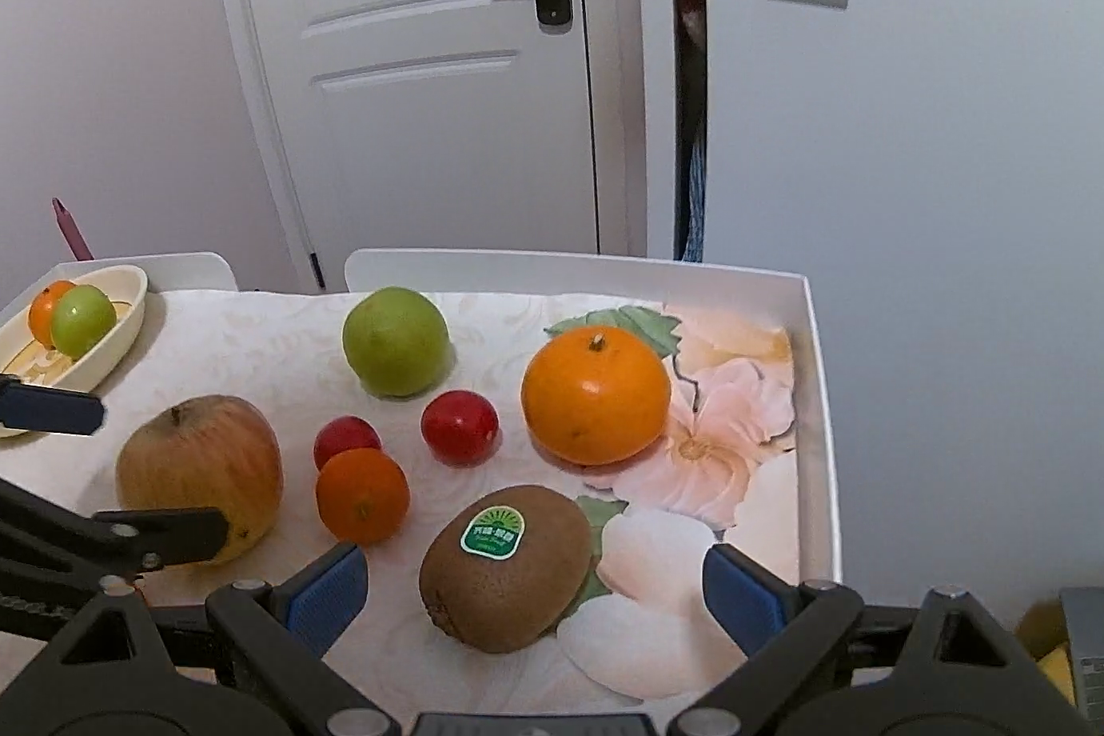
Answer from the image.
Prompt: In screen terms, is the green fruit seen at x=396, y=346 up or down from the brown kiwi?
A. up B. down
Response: A

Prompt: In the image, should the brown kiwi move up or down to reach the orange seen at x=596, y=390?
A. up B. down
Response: A

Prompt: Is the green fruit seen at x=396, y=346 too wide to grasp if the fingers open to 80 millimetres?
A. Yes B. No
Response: B

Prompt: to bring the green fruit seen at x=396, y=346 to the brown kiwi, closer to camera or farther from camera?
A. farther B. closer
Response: B

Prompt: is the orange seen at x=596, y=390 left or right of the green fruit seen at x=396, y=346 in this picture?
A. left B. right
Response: B

